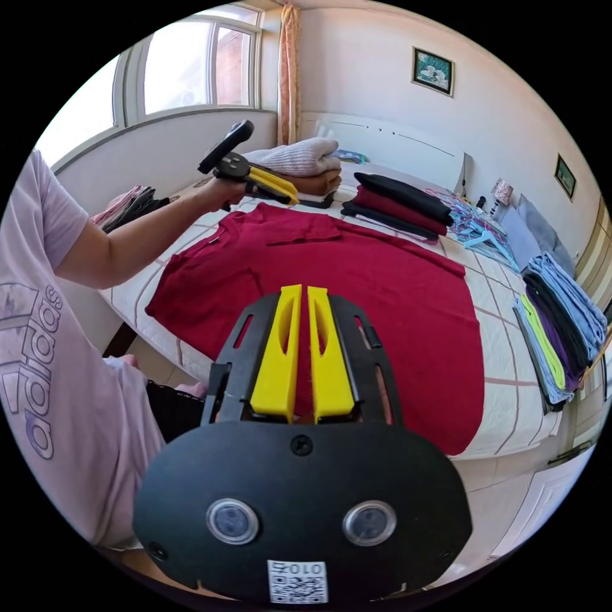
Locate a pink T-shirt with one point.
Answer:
(57, 357)

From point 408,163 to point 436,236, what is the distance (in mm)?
1717

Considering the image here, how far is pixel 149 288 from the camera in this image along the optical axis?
35.7cm

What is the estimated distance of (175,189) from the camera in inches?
31.16

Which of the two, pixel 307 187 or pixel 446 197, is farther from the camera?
pixel 446 197

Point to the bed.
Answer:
(503, 357)

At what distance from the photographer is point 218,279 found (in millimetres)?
356

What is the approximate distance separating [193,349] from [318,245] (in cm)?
37.3

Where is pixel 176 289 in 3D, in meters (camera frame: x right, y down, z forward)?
(-0.295, -0.049, 0.339)

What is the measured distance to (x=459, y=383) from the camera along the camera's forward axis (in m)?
0.244

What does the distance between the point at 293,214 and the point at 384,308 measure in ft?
1.334

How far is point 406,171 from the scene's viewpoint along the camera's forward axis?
4.547 ft

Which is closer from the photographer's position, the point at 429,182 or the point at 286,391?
the point at 286,391

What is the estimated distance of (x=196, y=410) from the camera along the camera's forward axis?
26.3 centimetres

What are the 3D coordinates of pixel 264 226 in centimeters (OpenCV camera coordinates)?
(-12.3, -24.9, 48.2)

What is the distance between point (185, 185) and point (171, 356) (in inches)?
45.83

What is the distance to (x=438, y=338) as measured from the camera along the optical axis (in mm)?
296

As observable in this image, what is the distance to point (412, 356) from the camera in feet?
0.908

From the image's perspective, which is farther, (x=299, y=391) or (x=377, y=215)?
(x=377, y=215)
